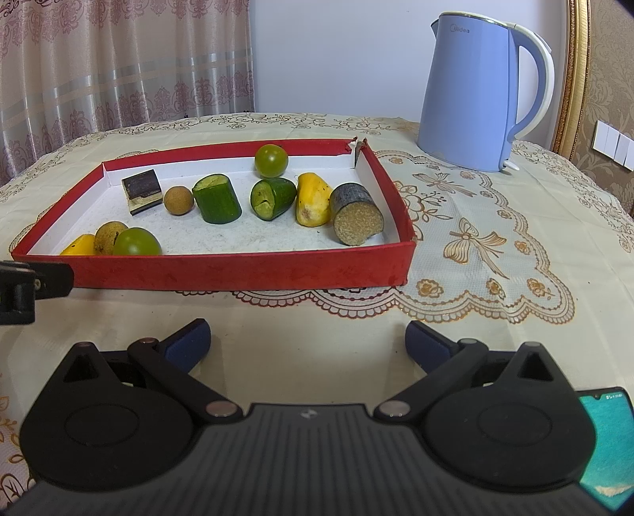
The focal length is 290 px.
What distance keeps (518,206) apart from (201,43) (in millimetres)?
1260

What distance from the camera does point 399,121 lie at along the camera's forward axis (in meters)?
0.545

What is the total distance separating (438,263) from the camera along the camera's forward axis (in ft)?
0.667

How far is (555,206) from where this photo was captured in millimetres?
290

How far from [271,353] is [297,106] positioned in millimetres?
1256

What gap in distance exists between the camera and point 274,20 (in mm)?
988

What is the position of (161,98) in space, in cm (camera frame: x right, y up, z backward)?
(-54.4, 57.2, -89.9)

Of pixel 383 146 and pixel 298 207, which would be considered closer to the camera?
pixel 298 207

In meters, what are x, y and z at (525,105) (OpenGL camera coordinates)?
(0.690, 0.462, -0.660)

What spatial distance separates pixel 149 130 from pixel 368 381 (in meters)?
0.636

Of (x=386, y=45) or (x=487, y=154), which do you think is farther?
(x=386, y=45)

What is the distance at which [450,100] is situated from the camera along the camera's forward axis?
340 mm

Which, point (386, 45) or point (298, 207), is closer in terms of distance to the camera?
point (298, 207)

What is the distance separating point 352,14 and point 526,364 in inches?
49.13

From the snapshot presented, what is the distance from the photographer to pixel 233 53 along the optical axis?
1092 millimetres

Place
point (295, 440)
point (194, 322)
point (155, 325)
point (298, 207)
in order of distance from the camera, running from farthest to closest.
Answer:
point (298, 207), point (155, 325), point (194, 322), point (295, 440)

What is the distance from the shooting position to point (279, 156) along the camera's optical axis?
28.8cm

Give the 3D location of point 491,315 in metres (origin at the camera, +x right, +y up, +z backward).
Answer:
(0.118, -0.041, -0.161)

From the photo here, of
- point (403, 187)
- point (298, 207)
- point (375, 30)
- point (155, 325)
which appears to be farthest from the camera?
point (375, 30)

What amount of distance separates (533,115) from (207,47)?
121.6cm

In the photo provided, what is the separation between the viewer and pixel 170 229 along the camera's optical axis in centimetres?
23.3

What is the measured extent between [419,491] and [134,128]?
2.579 feet

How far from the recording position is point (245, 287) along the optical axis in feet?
0.581
